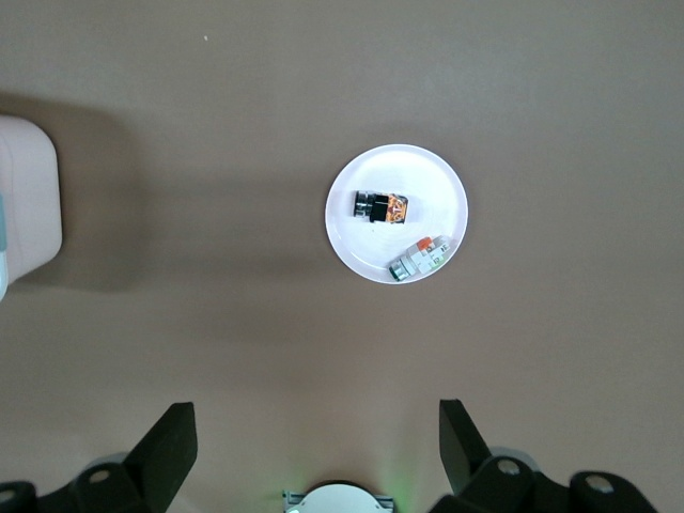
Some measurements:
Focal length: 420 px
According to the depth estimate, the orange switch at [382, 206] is 52 cm from the camera.
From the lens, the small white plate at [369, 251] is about 57 cm away.
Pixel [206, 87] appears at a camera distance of 52 cm.
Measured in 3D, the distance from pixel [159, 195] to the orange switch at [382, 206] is 30 cm.
